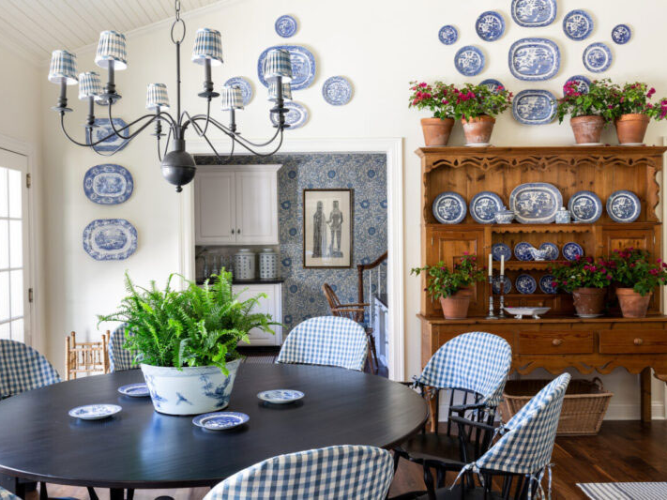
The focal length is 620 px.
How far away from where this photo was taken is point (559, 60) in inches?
169

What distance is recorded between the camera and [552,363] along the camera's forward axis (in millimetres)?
4007

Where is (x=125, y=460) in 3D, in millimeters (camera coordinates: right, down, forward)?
(-543, 548, 1601)

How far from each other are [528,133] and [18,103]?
340 centimetres

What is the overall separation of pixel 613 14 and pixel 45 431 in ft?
14.1

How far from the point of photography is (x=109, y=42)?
2095 mm

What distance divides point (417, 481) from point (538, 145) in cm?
237

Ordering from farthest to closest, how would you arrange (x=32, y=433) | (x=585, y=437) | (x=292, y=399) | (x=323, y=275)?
(x=323, y=275)
(x=585, y=437)
(x=292, y=399)
(x=32, y=433)

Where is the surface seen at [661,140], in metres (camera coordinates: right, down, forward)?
(2.27, -0.76, 4.34)

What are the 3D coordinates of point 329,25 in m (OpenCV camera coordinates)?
(-0.03, -1.54, 4.25)

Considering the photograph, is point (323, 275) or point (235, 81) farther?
point (323, 275)

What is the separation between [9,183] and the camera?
3.84 m

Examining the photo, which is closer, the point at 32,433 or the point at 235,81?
the point at 32,433

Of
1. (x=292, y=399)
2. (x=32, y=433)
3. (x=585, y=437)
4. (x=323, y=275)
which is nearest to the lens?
(x=32, y=433)

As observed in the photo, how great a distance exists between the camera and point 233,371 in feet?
6.79

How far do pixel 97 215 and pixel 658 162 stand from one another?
3.83 metres

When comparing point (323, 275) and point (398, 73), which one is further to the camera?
point (323, 275)

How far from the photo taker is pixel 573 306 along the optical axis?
171 inches

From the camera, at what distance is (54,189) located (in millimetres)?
4273

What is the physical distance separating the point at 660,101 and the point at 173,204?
10.9 ft

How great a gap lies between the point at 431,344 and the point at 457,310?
0.28m

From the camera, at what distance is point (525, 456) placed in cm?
180

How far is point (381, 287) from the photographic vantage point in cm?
728
